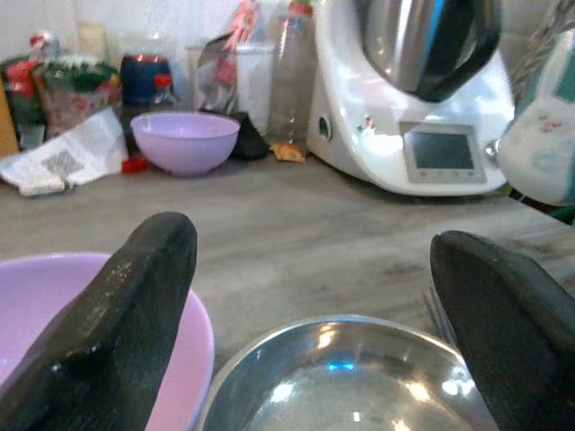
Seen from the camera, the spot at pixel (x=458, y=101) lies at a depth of 52 cm.
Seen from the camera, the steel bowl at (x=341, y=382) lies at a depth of 20 cm.
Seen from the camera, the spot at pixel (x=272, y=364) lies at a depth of 19 cm.
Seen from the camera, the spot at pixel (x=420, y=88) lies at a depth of 50 cm.
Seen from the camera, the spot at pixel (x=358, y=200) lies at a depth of 48 cm.
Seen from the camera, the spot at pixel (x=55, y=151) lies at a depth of 44 cm.
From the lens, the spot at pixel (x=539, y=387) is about 6 cm away.
